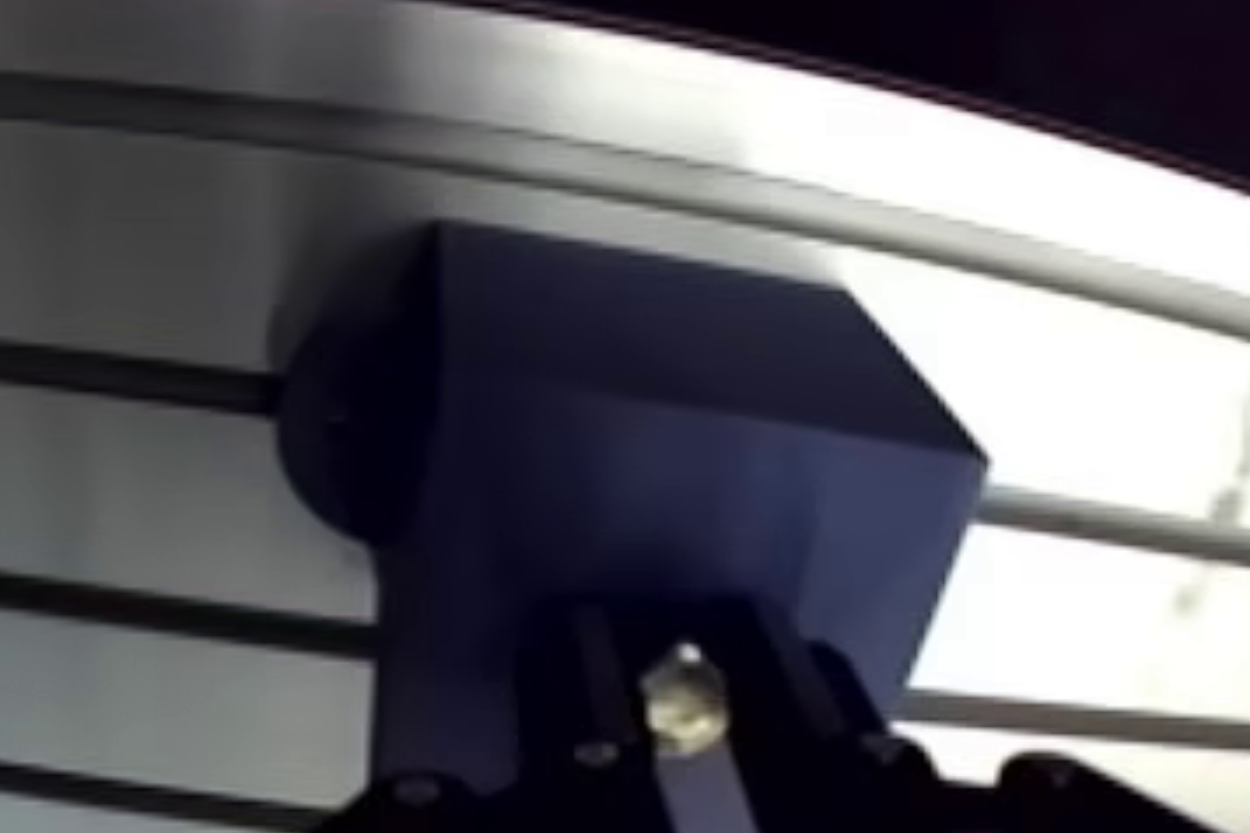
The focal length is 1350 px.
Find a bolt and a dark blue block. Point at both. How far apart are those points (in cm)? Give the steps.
Bolt: at (691, 684), depth ~ 17.2 cm
Dark blue block: at (691, 442), depth ~ 16.7 cm
Offset in the image plane ~ 3.1 cm
Depth offset = 17.2 - 16.7 = 0.5 cm
Straight-line distance = sqrt(offset in the image plane**2 + depth offset**2) = sqrt(3.1**2 + 0.5**2) = 3.1 cm
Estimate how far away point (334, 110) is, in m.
0.22
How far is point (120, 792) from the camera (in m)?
0.29
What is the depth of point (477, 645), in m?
0.18
